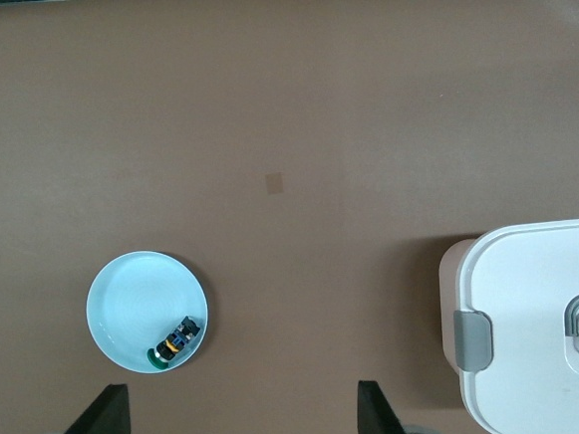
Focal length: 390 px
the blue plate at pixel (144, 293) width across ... 7 in.
